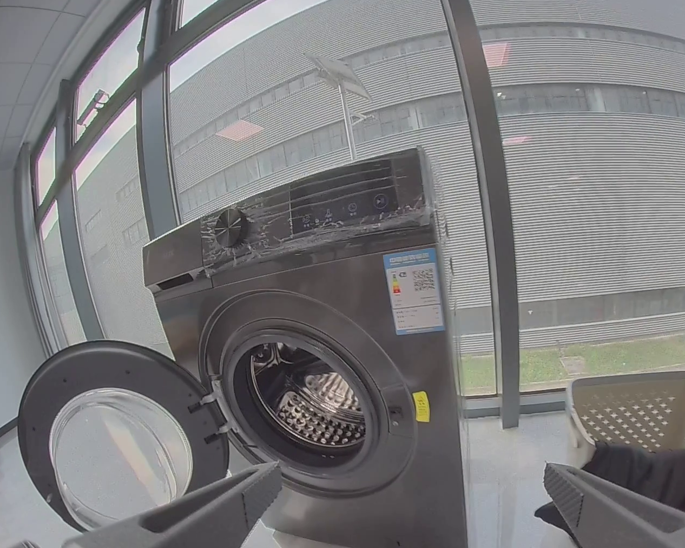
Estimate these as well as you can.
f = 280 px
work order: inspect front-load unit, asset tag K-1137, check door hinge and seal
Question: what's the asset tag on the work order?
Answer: the asset tag is K-1137.

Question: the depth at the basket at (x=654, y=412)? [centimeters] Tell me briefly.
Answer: Depth: 35.5 cm.

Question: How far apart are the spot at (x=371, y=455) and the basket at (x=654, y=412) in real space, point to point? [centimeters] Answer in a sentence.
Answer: The distance is about 71.0 cm.

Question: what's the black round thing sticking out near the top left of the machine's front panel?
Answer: it's a control dial.

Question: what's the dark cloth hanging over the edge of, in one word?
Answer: basket

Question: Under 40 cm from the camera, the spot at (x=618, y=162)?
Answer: Nope

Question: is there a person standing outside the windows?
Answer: no, nobody's there

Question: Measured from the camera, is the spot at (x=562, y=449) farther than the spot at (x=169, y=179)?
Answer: Nope

